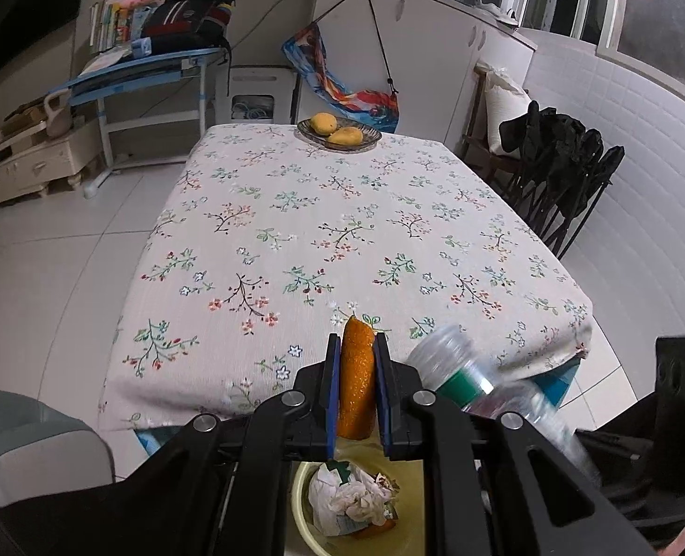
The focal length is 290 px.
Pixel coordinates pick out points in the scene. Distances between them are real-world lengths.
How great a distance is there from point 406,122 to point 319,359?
1.40 metres

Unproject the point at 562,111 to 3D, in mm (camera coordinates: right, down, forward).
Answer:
(1069, -810, 919)

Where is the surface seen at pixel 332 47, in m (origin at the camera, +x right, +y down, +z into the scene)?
(-0.054, -0.978, 0.937)

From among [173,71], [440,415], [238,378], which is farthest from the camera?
[173,71]

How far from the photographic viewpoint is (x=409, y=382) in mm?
89

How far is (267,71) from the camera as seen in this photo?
97.9cm

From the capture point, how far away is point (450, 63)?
1035mm

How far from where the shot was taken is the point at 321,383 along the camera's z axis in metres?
0.08

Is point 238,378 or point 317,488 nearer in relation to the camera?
point 238,378

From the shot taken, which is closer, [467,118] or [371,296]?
[371,296]

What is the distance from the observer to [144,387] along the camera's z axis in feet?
0.47

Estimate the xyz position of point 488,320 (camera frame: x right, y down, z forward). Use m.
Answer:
(0.128, 0.038, 0.228)

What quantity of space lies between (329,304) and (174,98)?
4.937 feet

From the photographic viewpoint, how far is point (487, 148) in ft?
3.89

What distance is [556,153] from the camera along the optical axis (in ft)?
2.50

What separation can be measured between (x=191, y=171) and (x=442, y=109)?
4.428 feet

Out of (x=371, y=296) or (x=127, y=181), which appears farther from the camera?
(x=127, y=181)

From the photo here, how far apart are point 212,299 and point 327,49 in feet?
4.04

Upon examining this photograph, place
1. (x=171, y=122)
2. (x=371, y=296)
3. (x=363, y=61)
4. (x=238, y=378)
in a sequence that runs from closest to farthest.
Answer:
(x=238, y=378), (x=371, y=296), (x=363, y=61), (x=171, y=122)

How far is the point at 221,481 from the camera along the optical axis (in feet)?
0.18

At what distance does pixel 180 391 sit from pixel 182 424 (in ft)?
0.12

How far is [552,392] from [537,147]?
3.454 feet

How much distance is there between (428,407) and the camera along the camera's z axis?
7.1 centimetres
